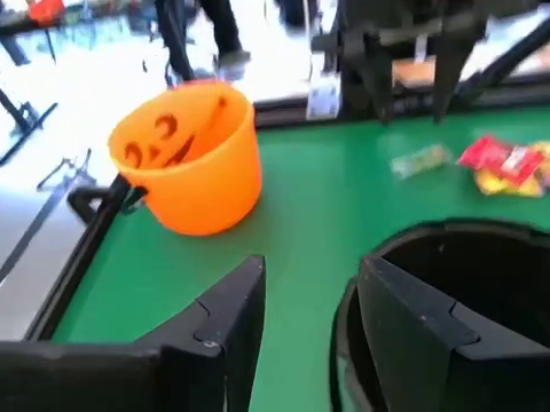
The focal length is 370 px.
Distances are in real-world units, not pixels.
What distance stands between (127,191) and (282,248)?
0.891 feet

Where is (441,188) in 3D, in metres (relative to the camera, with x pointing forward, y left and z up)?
(0.456, -0.203, 0.022)

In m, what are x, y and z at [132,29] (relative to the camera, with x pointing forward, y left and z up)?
(2.566, 1.000, 1.239)

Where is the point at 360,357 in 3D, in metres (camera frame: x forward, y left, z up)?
(0.224, -0.051, -0.092)

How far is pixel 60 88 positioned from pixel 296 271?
3.213 meters

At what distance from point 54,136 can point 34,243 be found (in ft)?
3.212

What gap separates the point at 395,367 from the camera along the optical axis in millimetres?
78

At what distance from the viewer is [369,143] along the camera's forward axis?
536 mm

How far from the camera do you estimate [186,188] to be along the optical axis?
0.385m

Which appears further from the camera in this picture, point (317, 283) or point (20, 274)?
point (20, 274)

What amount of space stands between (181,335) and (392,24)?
1.077 feet

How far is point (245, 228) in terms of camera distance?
18.49 inches

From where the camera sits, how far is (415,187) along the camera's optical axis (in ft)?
1.527

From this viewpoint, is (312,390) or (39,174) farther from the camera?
(39,174)

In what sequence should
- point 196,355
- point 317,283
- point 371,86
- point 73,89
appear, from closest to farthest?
point 196,355, point 371,86, point 317,283, point 73,89

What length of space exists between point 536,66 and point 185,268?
59.1 cm

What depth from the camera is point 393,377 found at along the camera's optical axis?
79 millimetres

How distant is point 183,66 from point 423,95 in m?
1.901

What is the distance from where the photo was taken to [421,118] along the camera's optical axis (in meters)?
0.554

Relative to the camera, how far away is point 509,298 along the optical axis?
0.288 m

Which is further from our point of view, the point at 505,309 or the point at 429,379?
the point at 505,309

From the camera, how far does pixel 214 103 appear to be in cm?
49.0

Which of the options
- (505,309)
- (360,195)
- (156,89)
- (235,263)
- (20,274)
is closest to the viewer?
(505,309)
